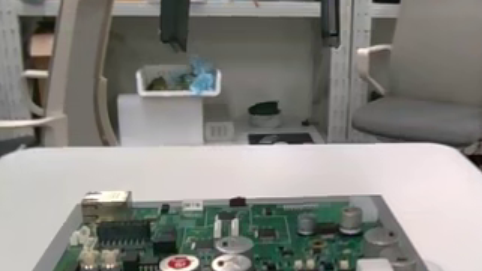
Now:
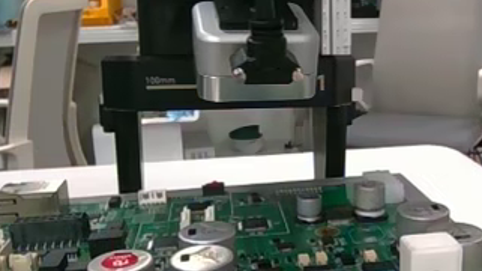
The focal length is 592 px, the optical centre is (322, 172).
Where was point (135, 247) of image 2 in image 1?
[184, 248]
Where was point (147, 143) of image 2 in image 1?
[171, 118]
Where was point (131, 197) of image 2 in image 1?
[176, 205]
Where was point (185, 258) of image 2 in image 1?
[220, 263]
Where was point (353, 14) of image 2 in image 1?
out of view
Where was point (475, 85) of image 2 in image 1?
out of view
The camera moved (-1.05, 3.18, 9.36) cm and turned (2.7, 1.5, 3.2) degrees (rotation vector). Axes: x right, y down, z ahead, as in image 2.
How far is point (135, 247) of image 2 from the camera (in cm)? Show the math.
Same point in image 1: (184, 248)
Lens distortion: small
Corrected for the turn = (184, 248) rotated by (-2.7, -1.5, -3.2) degrees = (172, 285)
Parallax in y = 285 − 247 = 38 px
Pixels from centre = 285 − 172 = 113 px
Depth = (focal length × move down − pixels from centre × move ahead) ÷ parallax = (592 × 3.18 − 113 × 9.36) ÷ 38 = (1882.56 − 1057.68) ÷ 38 = 824.88 ÷ 38 = 21.7 cm
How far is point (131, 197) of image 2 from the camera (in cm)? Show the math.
Same point in image 1: (176, 205)
Lens distortion: small
Corrected for the turn = (176, 205) rotated by (-2.7, -1.5, -3.2) degrees = (162, 242)
Parallax in y = 242 − 197 = 45 px
Pixels from centre = 242 − 172 = 70 px
Depth = (focal length × move down − pixels from centre × move ahead) ÷ parallax = (592 × 3.18 − 70 × 9.36) ÷ 45 = (1882.56 − 655.2) ÷ 45 = 1227.36 ÷ 45 = 27.3 cm
